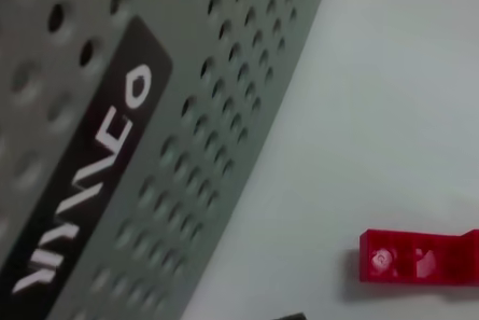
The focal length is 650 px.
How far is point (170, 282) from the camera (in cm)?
18.3
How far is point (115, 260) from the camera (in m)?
0.146
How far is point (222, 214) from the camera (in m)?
0.204
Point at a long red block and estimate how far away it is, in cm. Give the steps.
Location: (478, 258)
Opposite edges: (441, 235), (441, 283)
Span in pixels = 283 - 235 = 48 px
Physical span ~ 1.5 cm
Distance from the camera = focal length * physical span / span in pixels = 650 * 1.5 / 48 = 20.3 cm
